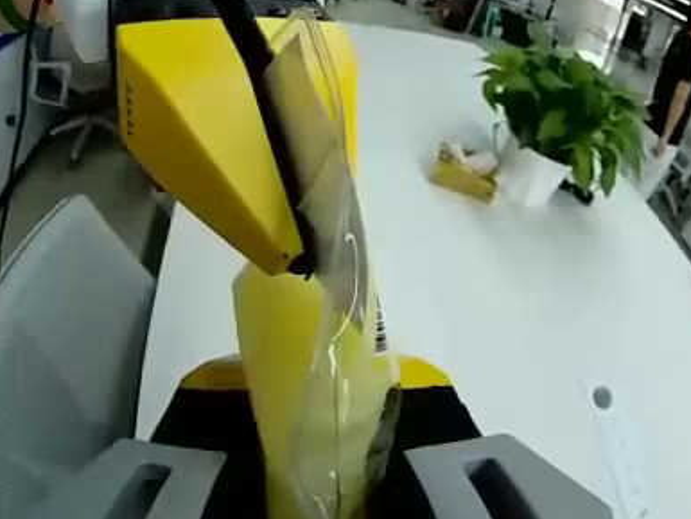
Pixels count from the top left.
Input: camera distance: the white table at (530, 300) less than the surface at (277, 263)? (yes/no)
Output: no
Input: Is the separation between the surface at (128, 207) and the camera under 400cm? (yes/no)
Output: yes
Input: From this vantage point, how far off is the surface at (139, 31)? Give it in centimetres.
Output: 5.2cm
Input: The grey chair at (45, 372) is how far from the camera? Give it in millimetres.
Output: 277mm
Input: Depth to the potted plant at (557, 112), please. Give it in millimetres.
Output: 517mm
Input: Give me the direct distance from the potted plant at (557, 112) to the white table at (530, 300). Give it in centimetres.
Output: 30.7cm
